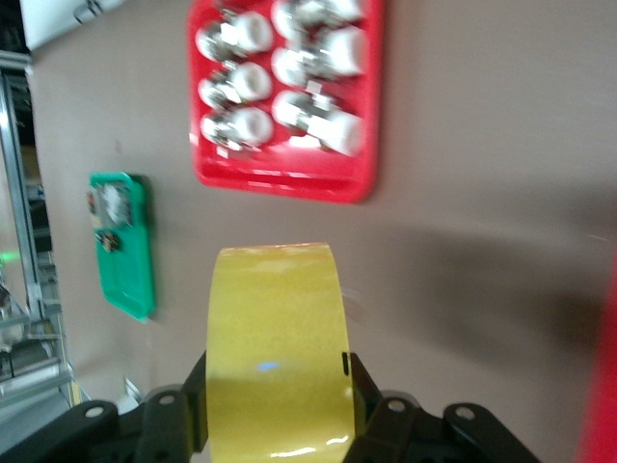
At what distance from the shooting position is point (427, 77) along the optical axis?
34.9 cm

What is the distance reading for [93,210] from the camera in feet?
2.865

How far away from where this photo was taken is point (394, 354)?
0.423m

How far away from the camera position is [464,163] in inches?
13.34

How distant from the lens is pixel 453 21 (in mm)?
326

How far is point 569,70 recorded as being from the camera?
27.7 cm

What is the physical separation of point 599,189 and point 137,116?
30.73 inches

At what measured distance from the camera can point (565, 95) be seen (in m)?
0.281

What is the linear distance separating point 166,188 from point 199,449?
667 millimetres

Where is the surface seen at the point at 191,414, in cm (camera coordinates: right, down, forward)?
(-4.0, 6.1, 12.4)

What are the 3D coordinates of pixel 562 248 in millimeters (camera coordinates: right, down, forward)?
(202, 12, 297)

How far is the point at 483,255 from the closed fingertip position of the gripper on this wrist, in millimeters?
247

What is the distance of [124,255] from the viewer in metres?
0.914

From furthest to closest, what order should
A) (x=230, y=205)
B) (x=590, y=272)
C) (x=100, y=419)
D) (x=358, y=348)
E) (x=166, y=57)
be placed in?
(x=166, y=57) → (x=230, y=205) → (x=358, y=348) → (x=590, y=272) → (x=100, y=419)

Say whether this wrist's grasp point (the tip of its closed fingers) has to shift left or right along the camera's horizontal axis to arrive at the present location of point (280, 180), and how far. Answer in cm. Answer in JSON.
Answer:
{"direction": "left", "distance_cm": 2.9}

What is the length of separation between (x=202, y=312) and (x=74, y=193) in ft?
2.327

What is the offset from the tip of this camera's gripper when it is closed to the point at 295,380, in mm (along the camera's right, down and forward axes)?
(5, -9, -36)

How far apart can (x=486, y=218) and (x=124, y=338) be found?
3.271 feet

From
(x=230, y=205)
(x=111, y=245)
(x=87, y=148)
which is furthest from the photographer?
(x=87, y=148)

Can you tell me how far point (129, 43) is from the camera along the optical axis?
739 mm

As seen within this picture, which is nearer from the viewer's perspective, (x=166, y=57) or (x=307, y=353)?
(x=307, y=353)

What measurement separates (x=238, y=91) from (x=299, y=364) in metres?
0.413

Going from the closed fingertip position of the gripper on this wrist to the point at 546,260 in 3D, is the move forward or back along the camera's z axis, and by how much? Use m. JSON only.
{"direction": "forward", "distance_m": 0.143}

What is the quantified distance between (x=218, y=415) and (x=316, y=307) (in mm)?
50

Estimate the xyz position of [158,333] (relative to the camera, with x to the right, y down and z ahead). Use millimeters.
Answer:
(-350, 230, 852)

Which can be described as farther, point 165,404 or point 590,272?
point 590,272

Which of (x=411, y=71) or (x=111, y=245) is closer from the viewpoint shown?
(x=411, y=71)
